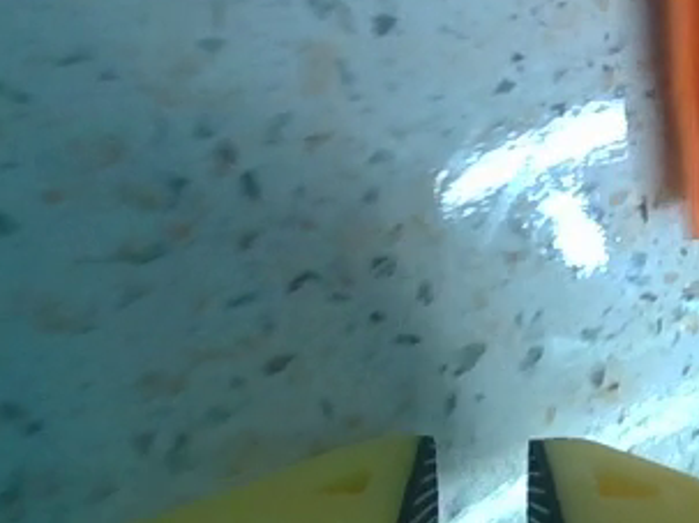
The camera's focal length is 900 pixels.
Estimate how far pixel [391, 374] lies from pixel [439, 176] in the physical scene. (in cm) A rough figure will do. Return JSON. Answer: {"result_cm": 2}
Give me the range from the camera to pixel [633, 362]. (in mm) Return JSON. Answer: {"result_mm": 107}
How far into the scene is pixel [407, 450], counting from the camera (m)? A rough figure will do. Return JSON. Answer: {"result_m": 0.09}
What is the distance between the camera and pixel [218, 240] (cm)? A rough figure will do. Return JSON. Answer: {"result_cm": 9}
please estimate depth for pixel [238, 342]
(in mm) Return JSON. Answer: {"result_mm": 90}
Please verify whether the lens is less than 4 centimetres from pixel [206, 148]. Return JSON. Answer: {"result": false}
